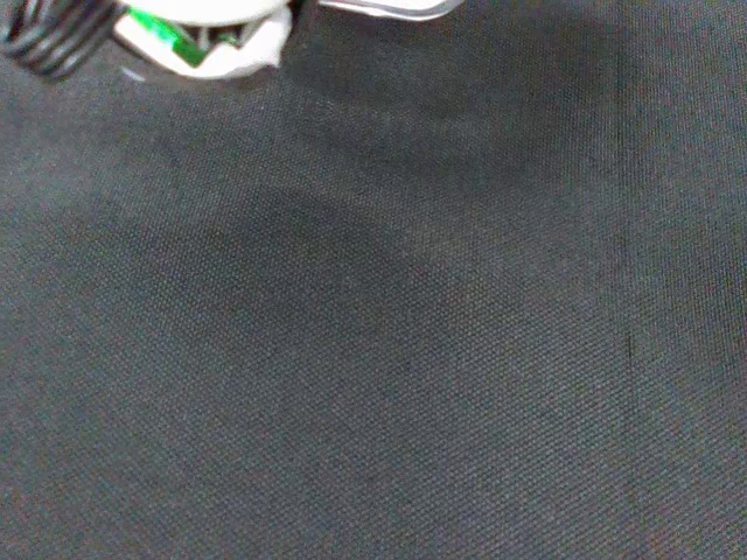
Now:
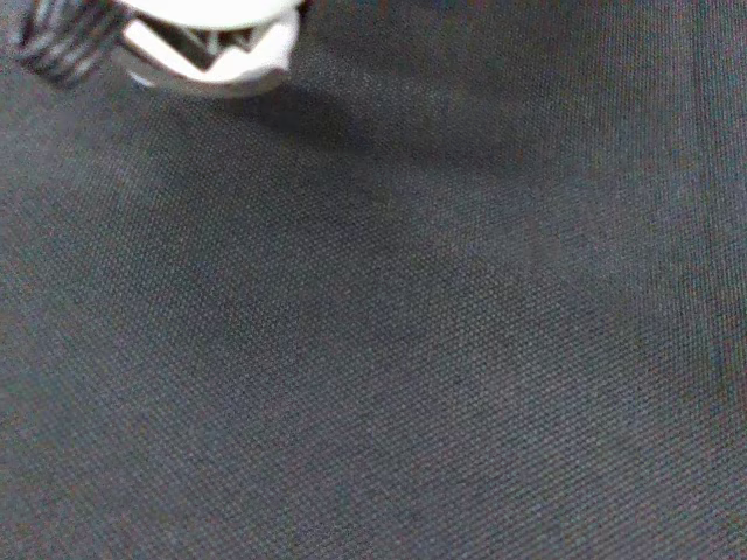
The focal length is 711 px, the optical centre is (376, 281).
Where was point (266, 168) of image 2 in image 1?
[243, 189]
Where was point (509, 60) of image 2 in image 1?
[453, 85]
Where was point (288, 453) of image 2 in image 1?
[267, 431]
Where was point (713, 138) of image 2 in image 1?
[630, 150]
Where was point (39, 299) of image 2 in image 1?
[53, 309]
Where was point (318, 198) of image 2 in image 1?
[288, 214]
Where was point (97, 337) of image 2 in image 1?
[103, 340]
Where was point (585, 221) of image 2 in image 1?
[517, 227]
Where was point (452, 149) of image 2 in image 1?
[403, 168]
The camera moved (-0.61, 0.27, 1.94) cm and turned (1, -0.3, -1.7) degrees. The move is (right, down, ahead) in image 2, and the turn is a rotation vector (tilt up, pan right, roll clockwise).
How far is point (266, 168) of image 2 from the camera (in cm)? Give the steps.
In image 1: (243, 189)
Lens distortion: small
Corrected for the turn = (243, 189) rotated by (-1, 0.3, 1.7) degrees = (250, 198)
Disparity in y = 198 - 168 = 30 px
Pixels from centre = 198 - 281 = -83 px
Depth = (focal length * move down - pixels from centre * move ahead) / disparity = (711 * 0.27 - (-83) * 1.94) / 30 = (191.97 - (-161.02)) / 30 = 352.99 / 30 = 11.8 cm
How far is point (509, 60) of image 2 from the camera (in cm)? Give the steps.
In image 1: (453, 85)
Lens distortion: small
Corrected for the turn = (453, 85) rotated by (-1, 0.3, 1.7) degrees = (462, 101)
Disparity in x = 462 - 509 = -47 px
Pixels from centre = 462 - 376 = 86 px
Depth = (focal length * move right - pixels from centre * move ahead) / disparity = (711 * (-0.61) - 86 * 1.94) / (-47) = (-433.71 - 166.84) / (-47) = -600.55 / (-47) = 12.8 cm
